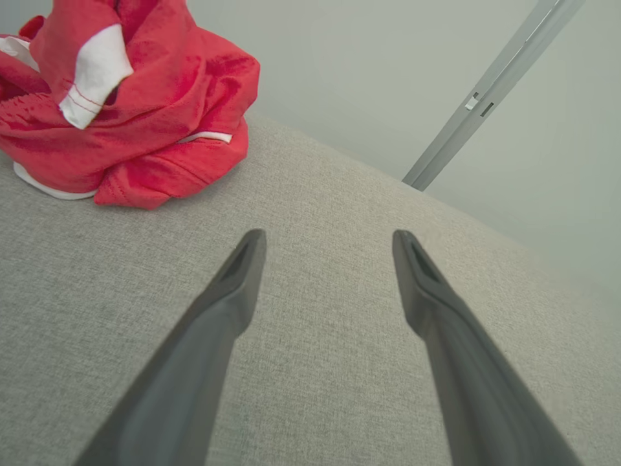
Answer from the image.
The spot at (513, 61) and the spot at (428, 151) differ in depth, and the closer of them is the spot at (513, 61).
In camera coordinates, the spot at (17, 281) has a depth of 6.3 in.
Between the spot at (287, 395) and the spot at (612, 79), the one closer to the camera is the spot at (287, 395).
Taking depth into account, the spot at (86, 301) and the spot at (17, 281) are 1.4 in apart.
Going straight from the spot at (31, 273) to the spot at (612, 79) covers 38.0 in.
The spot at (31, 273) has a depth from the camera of 6.5 in.
